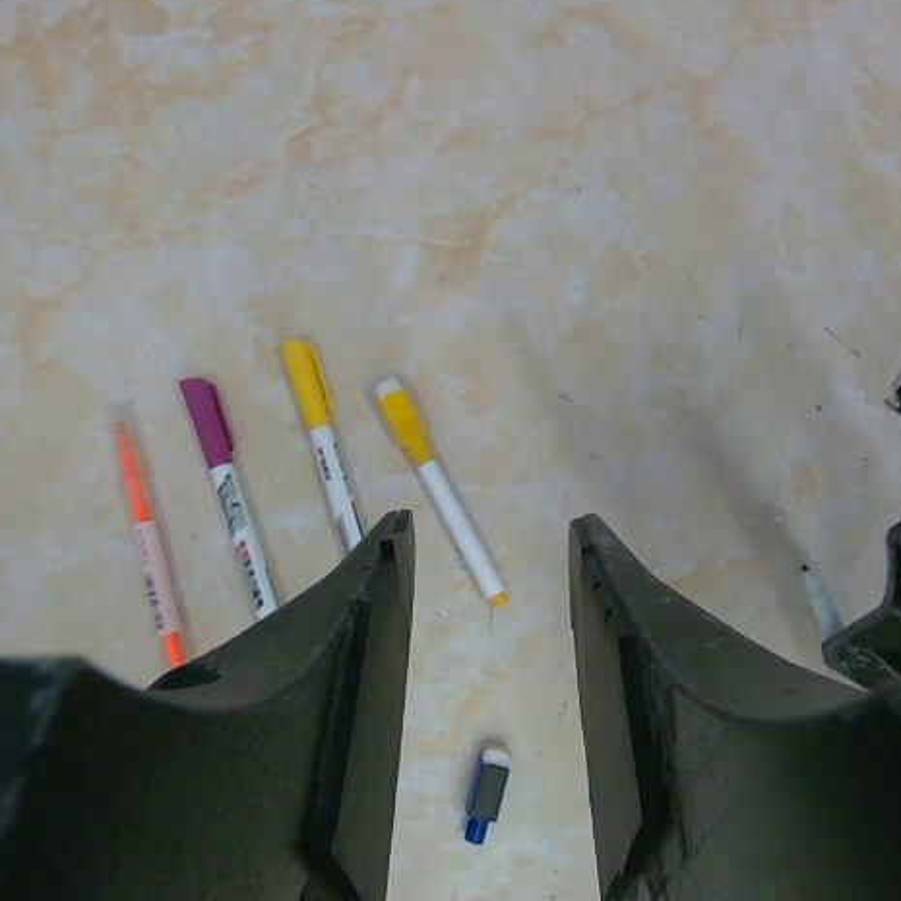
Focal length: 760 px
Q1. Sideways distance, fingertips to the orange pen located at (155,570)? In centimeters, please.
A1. Left 14.3 centimetres.

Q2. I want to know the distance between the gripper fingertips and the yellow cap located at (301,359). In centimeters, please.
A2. About 21.7 centimetres.

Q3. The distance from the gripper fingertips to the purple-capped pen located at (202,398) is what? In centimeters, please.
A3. About 22.6 centimetres.

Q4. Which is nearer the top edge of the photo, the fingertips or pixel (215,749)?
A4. The fingertips.

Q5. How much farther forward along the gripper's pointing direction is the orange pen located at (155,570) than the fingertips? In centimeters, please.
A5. About 7.9 centimetres.

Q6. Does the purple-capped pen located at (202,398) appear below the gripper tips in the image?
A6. No.

